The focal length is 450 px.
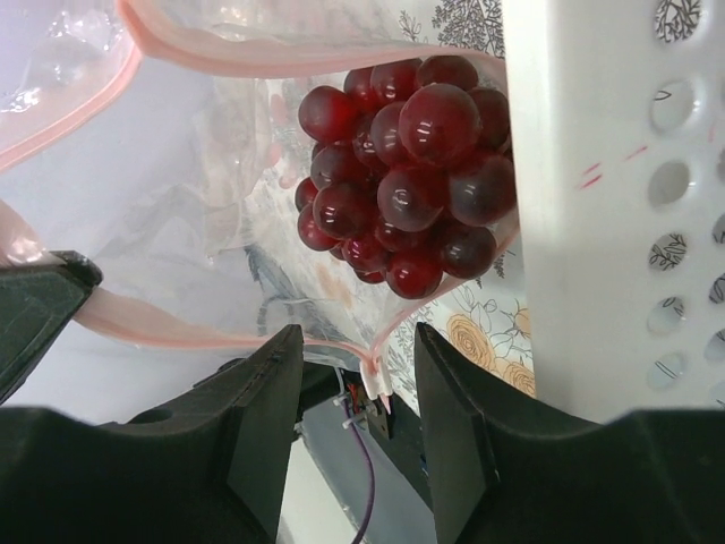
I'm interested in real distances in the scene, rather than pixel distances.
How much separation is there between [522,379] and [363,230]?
12.7 cm

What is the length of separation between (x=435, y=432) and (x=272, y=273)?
1.830ft

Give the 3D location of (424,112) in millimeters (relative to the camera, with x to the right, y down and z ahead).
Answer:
(16, -42, 112)

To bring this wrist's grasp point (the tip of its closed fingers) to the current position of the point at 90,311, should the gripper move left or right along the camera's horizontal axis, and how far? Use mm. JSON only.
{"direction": "left", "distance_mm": 88}

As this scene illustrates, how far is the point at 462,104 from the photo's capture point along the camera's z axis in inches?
4.41

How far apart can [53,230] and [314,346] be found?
0.372 metres

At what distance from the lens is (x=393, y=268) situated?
151mm

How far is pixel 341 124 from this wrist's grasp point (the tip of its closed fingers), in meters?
0.071

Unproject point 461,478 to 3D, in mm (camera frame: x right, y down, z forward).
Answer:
(18, 37, 81)

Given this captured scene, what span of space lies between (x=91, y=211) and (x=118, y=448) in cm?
63.1

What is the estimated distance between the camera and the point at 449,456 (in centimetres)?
9.1

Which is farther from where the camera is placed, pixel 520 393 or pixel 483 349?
pixel 483 349

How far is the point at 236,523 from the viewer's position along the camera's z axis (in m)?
0.074

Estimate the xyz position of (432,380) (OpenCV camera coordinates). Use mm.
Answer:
(18, 26, 114)

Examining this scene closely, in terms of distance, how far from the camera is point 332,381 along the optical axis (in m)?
0.466

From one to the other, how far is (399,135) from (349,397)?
0.439 metres

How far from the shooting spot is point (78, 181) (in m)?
0.553

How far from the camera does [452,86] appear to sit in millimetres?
115

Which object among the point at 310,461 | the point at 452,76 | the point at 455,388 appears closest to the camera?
the point at 455,388

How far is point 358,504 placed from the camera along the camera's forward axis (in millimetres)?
707

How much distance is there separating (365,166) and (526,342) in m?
0.120

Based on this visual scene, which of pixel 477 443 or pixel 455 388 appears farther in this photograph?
pixel 455 388

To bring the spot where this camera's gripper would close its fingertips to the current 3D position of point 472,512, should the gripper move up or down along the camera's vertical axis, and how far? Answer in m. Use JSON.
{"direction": "down", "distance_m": 0.020}

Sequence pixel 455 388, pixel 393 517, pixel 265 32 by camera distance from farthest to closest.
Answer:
pixel 393 517
pixel 265 32
pixel 455 388

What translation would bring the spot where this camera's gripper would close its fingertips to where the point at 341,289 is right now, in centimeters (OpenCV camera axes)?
(-1.8, -0.8, 26.3)

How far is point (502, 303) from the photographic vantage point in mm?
217

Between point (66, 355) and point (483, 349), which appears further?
point (66, 355)
